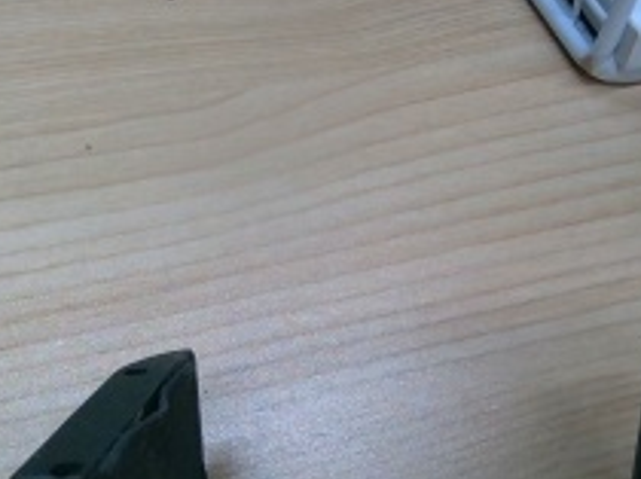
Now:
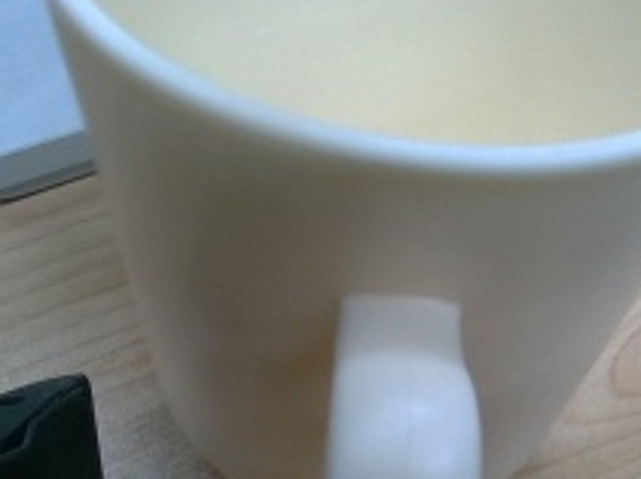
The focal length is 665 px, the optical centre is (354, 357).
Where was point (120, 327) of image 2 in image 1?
out of view
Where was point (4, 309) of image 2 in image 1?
out of view
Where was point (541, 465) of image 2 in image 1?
out of view
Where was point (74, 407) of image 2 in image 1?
on the gripper
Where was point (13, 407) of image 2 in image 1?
on the gripper
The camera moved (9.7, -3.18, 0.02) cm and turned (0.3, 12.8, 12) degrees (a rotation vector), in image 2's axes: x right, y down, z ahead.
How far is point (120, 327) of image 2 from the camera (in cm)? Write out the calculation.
Same point in image 1: out of view, so can't triangulate
Estimated depth ≈ 14.5 cm
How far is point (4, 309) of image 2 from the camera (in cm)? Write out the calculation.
Same point in image 1: out of view, so can't triangulate
Estimated depth ≈ 14.5 cm
